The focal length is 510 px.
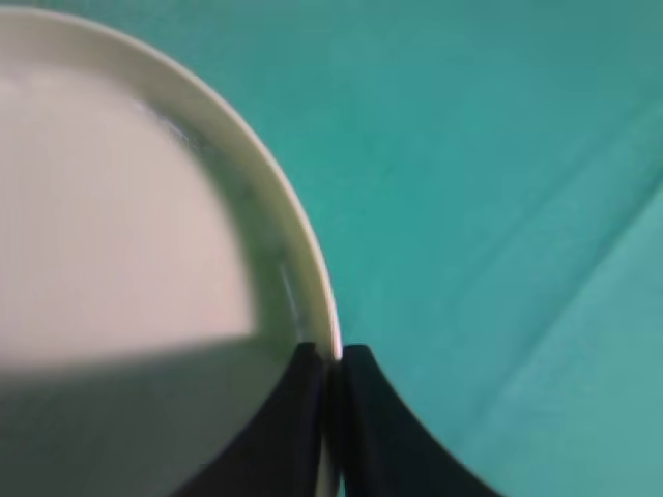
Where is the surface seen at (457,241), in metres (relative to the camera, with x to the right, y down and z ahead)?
(0.045, 0.004, 0.183)

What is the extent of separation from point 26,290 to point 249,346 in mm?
59

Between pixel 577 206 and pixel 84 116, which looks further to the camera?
pixel 577 206

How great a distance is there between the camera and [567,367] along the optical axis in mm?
183

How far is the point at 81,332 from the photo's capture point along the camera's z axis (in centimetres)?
13.2

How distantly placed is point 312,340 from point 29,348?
0.072 m

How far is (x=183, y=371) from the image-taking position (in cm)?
13.2

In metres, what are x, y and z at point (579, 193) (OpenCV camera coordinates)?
(0.092, -0.014, 0.191)

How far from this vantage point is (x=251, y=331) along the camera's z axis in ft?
0.441

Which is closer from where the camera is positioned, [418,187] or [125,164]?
[125,164]

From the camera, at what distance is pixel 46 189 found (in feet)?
0.442

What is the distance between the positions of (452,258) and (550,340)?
46mm

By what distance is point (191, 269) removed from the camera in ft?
0.443

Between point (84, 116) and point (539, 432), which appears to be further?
point (539, 432)

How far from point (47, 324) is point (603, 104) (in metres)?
0.202

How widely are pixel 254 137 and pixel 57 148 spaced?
0.063 m

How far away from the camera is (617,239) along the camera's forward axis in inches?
7.47

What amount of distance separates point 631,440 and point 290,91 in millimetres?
174

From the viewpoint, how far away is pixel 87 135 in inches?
5.40

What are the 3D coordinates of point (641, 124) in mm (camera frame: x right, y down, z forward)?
(118, -40, 197)

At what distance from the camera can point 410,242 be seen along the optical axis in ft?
0.596
